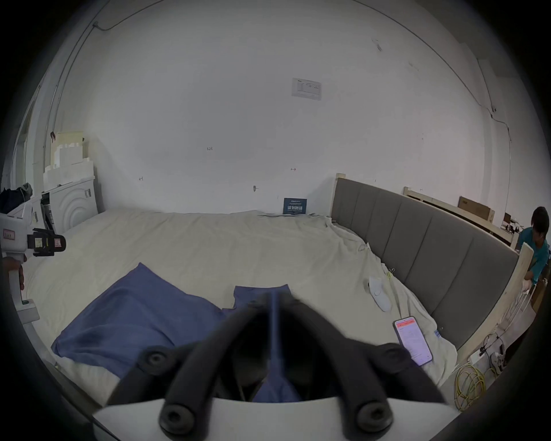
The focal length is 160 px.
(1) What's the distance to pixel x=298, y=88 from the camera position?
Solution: About 93.1 centimeters
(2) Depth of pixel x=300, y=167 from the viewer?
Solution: About 114.8 centimeters
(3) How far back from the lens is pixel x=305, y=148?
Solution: About 110.1 centimeters
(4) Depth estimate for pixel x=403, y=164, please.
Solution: About 119.3 centimeters
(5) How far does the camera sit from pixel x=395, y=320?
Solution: About 33.6 centimeters
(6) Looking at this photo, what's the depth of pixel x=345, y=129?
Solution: About 106.2 centimeters
